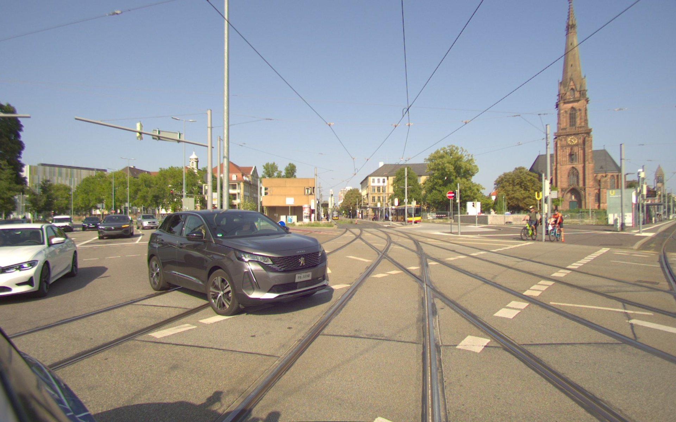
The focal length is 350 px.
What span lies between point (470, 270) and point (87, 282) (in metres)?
9.70

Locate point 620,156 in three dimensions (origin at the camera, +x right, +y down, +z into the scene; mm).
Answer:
(24484, -4429, 29899)

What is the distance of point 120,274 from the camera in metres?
9.87

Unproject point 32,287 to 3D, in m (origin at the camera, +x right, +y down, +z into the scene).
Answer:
(-5.77, 1.45, 6.76)

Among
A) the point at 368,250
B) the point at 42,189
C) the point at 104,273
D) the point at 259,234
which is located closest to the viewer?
the point at 259,234

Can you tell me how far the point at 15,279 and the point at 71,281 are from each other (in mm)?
2410

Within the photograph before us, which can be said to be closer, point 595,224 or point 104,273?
point 104,273

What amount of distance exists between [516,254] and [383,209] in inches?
2016

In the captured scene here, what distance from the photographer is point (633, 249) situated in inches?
580

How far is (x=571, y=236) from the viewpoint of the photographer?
23.8 metres

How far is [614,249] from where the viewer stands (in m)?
14.6

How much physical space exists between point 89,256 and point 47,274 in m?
9.31

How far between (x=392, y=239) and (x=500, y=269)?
46.0ft

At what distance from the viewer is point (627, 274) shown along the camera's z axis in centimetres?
855

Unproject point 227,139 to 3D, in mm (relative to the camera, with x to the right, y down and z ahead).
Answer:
(-3839, -2486, 12788)

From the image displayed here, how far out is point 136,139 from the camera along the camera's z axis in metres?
18.0

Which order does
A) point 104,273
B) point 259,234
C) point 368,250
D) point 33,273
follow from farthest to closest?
point 368,250 → point 104,273 → point 33,273 → point 259,234

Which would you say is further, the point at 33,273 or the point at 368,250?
the point at 368,250

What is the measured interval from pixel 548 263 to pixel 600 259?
8.60ft

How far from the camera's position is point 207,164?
19669mm

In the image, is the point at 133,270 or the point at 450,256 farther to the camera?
the point at 450,256

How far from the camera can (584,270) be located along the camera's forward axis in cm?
914

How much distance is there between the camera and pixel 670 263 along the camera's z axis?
10753mm
